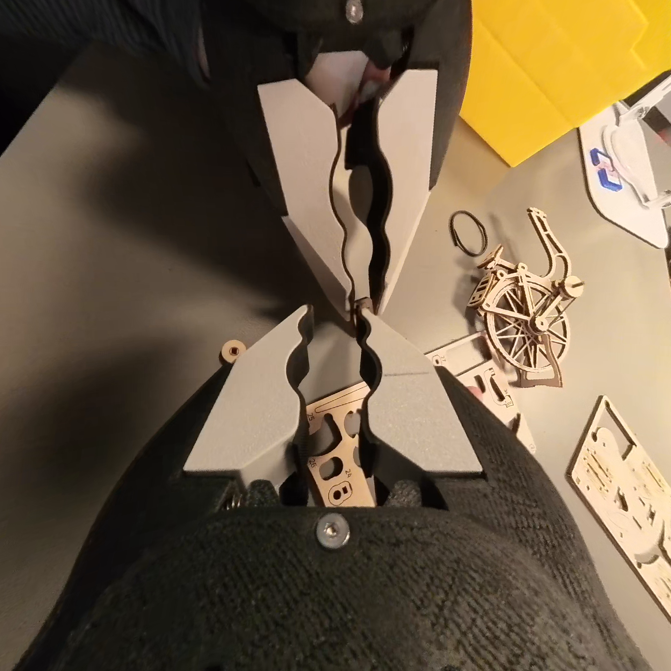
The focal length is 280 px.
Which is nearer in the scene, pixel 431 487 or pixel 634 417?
pixel 431 487

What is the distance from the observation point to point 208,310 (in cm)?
13.5

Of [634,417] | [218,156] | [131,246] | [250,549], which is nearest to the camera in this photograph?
[250,549]

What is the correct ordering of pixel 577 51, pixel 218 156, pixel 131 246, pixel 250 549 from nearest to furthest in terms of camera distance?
pixel 250 549 → pixel 131 246 → pixel 218 156 → pixel 577 51

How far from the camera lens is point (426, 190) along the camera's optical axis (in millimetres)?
123

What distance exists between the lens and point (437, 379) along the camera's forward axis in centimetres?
8.9

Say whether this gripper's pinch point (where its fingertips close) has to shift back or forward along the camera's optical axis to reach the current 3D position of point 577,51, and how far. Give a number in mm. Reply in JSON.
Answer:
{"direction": "forward", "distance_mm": 29}

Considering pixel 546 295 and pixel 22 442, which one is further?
pixel 546 295

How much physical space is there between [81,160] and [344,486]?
0.639 ft

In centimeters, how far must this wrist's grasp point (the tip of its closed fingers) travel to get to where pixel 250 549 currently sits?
11.7

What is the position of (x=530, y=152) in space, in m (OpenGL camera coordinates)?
(0.170, 0.159, -0.245)

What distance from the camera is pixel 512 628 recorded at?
40mm

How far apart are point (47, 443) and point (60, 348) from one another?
0.035 m

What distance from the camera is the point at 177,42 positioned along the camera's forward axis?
0.416ft

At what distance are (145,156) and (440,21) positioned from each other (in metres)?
0.137

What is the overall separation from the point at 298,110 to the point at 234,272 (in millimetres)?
75

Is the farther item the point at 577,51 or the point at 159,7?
the point at 577,51

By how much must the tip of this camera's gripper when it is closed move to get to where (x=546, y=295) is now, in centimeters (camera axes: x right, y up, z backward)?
(15.7, 1.6, -5.6)

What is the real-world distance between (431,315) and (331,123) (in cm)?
12.7

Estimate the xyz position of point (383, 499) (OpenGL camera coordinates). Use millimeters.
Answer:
(25, -86, -147)

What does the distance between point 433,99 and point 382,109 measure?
0.067 ft

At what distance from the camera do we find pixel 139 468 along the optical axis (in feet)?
0.212

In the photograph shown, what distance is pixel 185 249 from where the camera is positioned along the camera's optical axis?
136mm

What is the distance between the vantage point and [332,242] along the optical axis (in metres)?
0.123

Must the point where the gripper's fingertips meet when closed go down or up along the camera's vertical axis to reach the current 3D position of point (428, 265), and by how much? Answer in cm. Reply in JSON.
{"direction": "up", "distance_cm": 3.6}

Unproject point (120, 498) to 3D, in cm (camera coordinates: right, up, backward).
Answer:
(-4.5, -3.4, -5.9)

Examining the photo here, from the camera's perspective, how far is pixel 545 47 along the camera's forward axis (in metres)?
0.187
